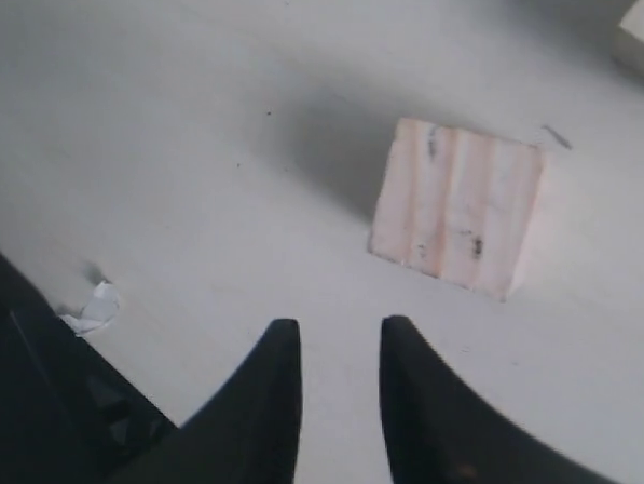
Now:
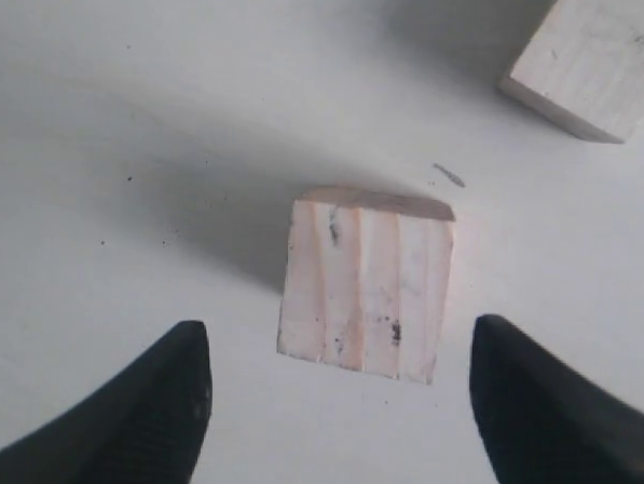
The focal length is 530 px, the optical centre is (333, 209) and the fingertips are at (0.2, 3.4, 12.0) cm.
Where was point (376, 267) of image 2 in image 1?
[465, 185]
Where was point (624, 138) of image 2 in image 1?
out of view
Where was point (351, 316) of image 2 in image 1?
[437, 226]
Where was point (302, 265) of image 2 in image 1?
[399, 176]
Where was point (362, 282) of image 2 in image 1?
[452, 197]
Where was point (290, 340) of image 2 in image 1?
[380, 244]
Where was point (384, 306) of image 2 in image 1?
[469, 221]
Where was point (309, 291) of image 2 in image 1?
[401, 201]
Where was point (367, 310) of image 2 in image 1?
[452, 223]
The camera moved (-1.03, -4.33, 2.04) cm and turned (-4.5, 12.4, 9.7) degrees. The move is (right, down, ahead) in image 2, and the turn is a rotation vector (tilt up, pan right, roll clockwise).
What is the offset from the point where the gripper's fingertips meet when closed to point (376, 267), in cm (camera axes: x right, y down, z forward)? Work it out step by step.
In image 1: (465, 185)
Lens distortion: small
Corrected for the turn = (465, 185) rotated by (4.5, -12.4, -9.7) degrees = (339, 132)
Parallax in y = 132 - 267 = -135 px
Pixels from centre = 132 - 209 = -77 px
Depth = (focal length × move down - pixels from centre × move ahead) / parallax = (530 × (-4.33) - (-77) × 2.04) / (-135) = (-2294.9 - (-157.08)) / (-135) = -2137.82 / (-135) = 15.8 cm
Right of the camera = (x - centre x) × depth / focal length = (376 - 333) × 15.8 / 530 = 1.3 cm
Down from the camera = (y - centre y) × depth / focal length = (267 - 209) × 15.8 / 530 = 1.7 cm
From the fingertips = (right, down, depth) - fingertips = (1.3, 1.7, 15.8) - (0.2, 3.4, 12.0) = (1.1, -1.7, 3.8) cm
Between the fingers? no
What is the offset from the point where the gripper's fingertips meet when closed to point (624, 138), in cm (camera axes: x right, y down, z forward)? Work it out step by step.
In image 1: out of view, so can't triangulate
Estimated depth ≈ 15.3 cm
Right of the camera = (x - centre x) × depth / focal length = (624 - 333) × 15.3 / 530 = 8.4 cm
Down from the camera = (y - centre y) × depth / focal length = (138 - 209) × 15.3 / 530 = -2.0 cm
From the fingertips = (right, down, depth) - fingertips = (8.4, -2.0, 15.3) - (0.2, 3.4, 12.0) = (8.2, -5.4, 3.3) cm
Between the fingers? no
